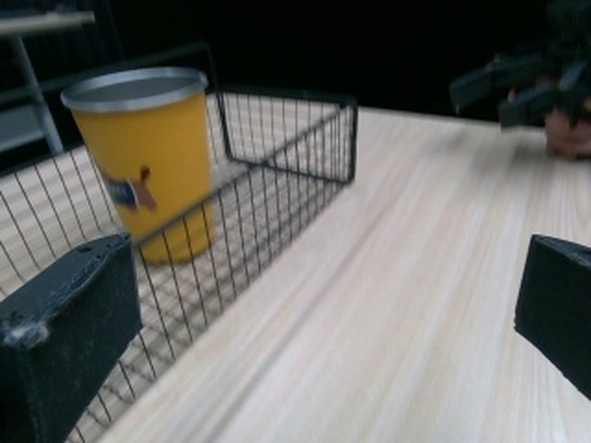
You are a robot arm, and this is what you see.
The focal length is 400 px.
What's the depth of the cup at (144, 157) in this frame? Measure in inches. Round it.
9
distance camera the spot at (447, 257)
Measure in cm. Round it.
27
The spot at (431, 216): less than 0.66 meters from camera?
Yes
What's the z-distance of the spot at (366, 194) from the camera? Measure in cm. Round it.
35
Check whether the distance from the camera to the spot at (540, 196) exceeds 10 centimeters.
Yes
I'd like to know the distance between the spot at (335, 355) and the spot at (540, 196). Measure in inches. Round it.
10
